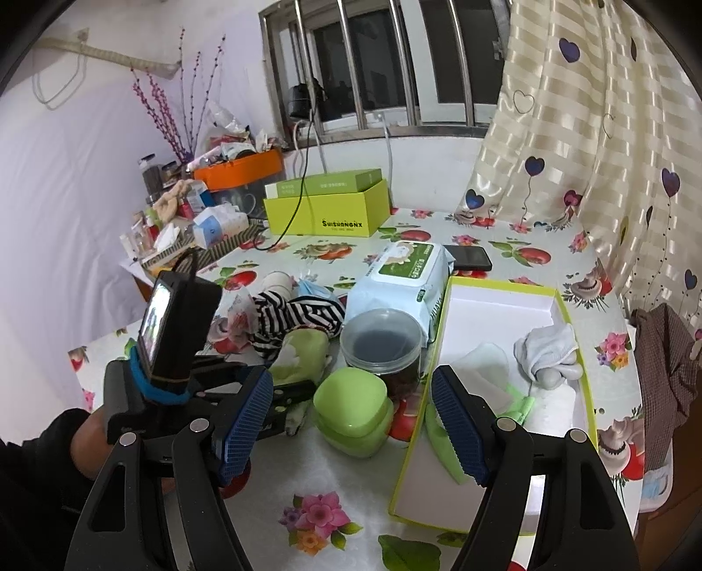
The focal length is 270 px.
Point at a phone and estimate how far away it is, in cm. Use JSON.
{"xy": [469, 256], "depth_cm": 41.7}
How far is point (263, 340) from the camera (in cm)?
29.8
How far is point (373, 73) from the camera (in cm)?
56.1
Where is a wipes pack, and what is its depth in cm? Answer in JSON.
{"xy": [408, 278], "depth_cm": 28.2}
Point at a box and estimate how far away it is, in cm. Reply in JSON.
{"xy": [352, 213], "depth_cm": 53.5}
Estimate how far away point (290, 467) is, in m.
0.192
